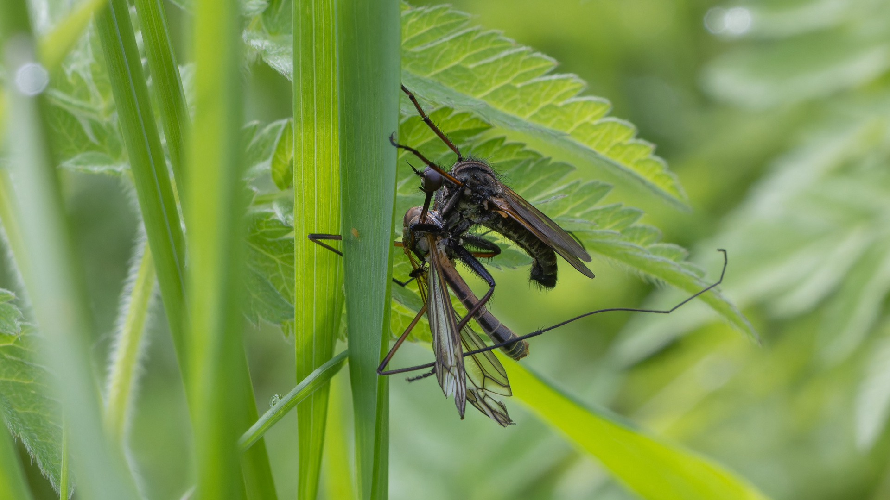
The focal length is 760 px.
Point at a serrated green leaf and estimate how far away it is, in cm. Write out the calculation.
Position in the image: (561, 207)
Edges: (403, 122), (756, 333)
Apparent size = sqrt((756 - 403)^2 + (333 - 122)^2) = 411 px
Actual size: about 2.9 cm
Distance = focal length * actual size / apparent size = 760 * 2.9 / 411 = 5.4 cm
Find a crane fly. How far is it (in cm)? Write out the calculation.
Position in the image: (468, 338)
Edges: (308, 235), (675, 309)
Apparent size = sqrt((675 - 308)^2 + (309 - 235)^2) = 374 px
Actual size: about 2.8 cm
Distance = focal length * actual size / apparent size = 760 * 2.8 / 374 = 5.7 cm
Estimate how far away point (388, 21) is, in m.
0.036
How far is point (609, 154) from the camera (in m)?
0.054
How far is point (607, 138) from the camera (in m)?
0.054
